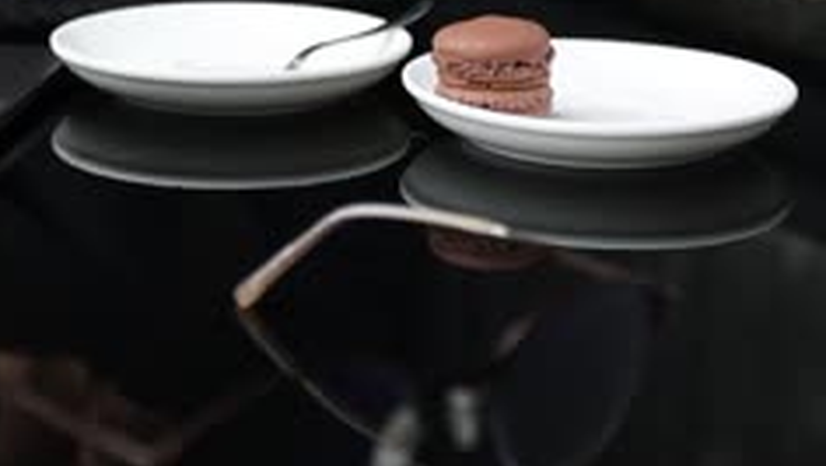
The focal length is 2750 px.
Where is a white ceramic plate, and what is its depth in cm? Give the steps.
Position in the image: (624, 106)
Edges: (428, 113), (796, 99)
Size in the image = sqrt((796 - 428)^2 + (113 - 99)^2) = 368 px
True size: about 13.9 cm
Depth = focal length * true size / size in the image = 2750 * 13.9 / 368 = 103.9 cm
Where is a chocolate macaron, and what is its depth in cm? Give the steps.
Position in the image: (495, 64)
Edges: (432, 47), (547, 78)
Size in the image = sqrt((547 - 432)^2 + (78 - 47)^2) = 119 px
True size: about 4.4 cm
Depth = focal length * true size / size in the image = 2750 * 4.4 / 119 = 101.7 cm
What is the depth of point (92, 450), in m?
0.826
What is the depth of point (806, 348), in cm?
88.9
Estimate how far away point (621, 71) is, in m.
1.083
